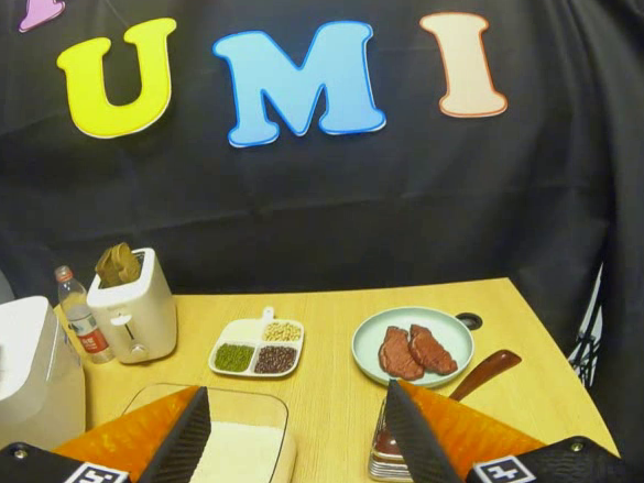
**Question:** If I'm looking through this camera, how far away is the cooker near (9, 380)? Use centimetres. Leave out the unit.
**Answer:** 27.3

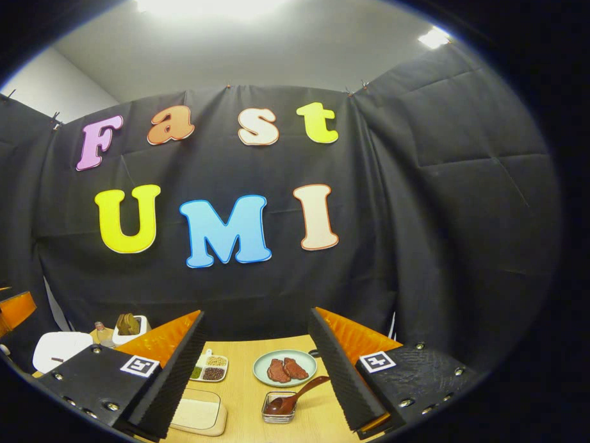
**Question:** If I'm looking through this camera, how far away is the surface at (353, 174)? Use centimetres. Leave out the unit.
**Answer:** 94.5

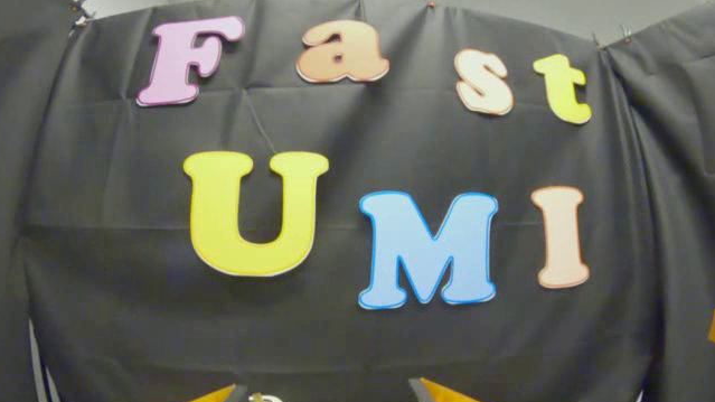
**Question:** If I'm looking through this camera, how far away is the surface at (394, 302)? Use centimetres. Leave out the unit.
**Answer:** 79.2

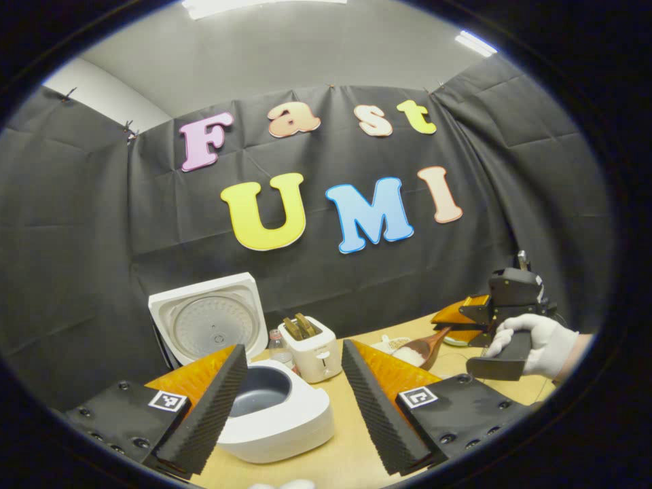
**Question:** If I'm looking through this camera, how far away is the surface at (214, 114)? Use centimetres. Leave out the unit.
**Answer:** 82.3

